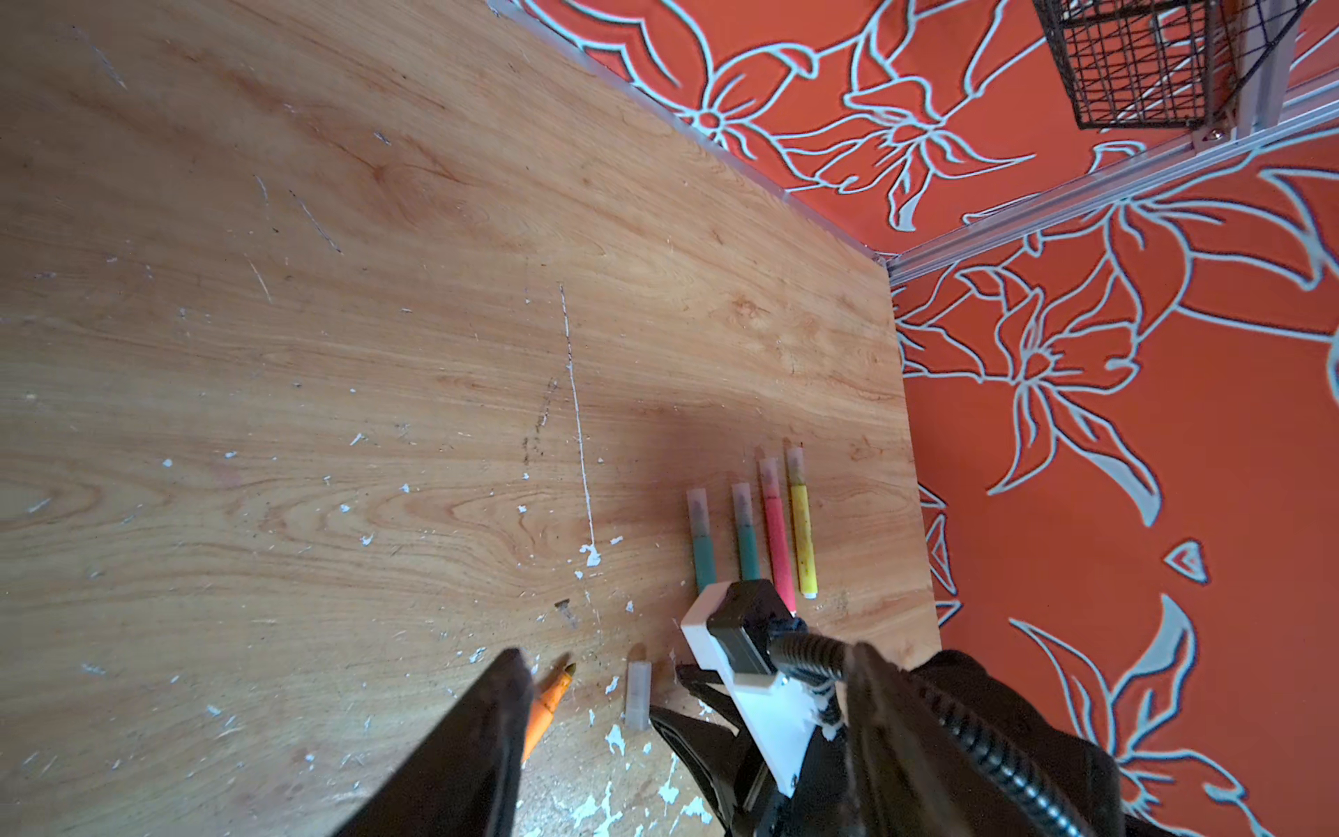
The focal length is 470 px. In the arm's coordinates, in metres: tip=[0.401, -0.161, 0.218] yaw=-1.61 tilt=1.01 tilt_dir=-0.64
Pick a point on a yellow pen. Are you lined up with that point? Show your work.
Yellow pen: pixel (800, 529)
Spot straight below the gripper: (408, 607)
Gap right in the picture ≈ 0.331 m
Gap up in the picture ≈ 0.047 m
Picture right, in the arm's axes = (cos(yaw), sin(yaw)) = (cos(-1.61), sin(-1.61)) = (-0.039, -0.999)
Picture up, in the arm's axes = (-sin(yaw), cos(yaw)) = (0.999, -0.039)
Move = gap right × picture right + gap up × picture up = 0.331 × (-0.039, -0.999) + 0.047 × (0.999, -0.039) = (0.034, -0.333) m
Goal = tip + move = (0.401, -0.161) + (0.034, -0.333) = (0.435, -0.494) m
Length of the move = √(0.034² + (-0.333)²) = 0.335 m
Lined up (within 0.02 m)? 0.335 ≥ 0.02, so no
